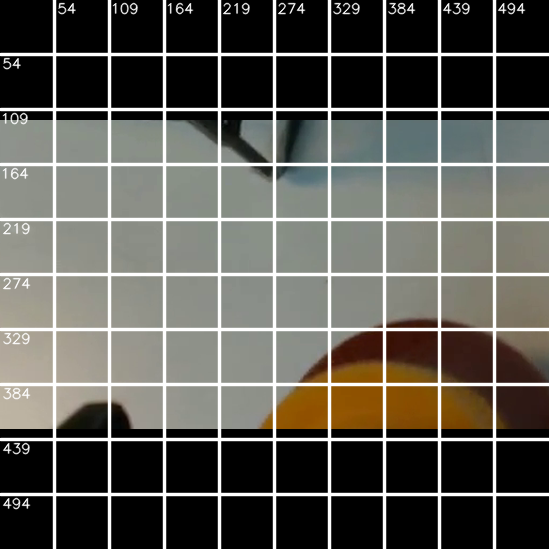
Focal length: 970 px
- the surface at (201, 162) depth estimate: 28 cm
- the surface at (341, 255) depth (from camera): 26 cm
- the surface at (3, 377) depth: 28 cm
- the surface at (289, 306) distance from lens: 26 cm
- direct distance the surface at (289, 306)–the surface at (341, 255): 2 cm
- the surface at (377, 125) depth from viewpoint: 27 cm
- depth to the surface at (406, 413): 10 cm
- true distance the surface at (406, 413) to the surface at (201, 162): 18 cm
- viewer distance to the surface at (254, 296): 27 cm
